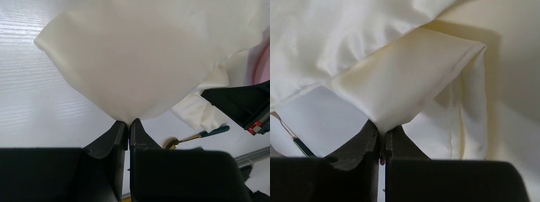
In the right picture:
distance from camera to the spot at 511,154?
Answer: 14.9 cm
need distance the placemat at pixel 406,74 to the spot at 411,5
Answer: 4.0 cm
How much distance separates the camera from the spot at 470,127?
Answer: 15.2 cm
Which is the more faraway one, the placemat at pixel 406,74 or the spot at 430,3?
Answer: The placemat at pixel 406,74
